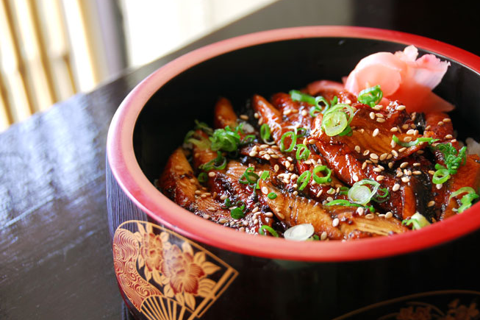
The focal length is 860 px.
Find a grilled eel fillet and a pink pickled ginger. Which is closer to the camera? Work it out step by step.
Grilled eel fillet: pixel (327, 215), depth ≈ 37.1 cm
Pink pickled ginger: pixel (402, 79), depth ≈ 43.0 cm
Depths: 37.1 < 43.0
Answer: grilled eel fillet
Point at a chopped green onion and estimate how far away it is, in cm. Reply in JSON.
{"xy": [348, 204], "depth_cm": 37.4}
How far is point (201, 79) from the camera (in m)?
0.452
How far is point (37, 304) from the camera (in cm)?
40.1
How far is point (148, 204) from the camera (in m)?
0.340
